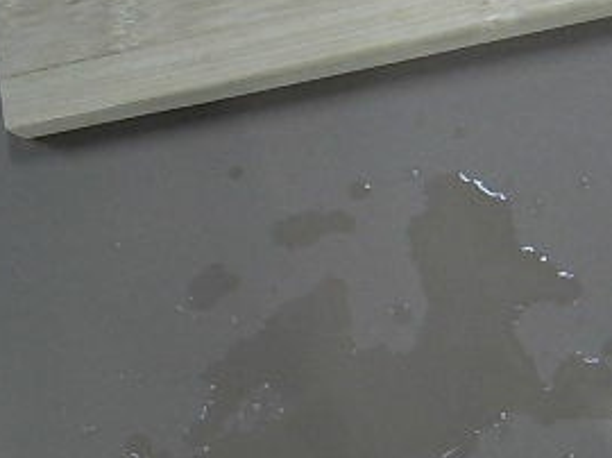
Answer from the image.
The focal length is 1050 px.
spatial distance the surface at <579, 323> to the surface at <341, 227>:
3.5 inches
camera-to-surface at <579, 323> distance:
14.5 inches
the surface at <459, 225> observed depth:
14.9 inches
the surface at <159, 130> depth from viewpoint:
15.9 inches
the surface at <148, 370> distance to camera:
15.4 inches
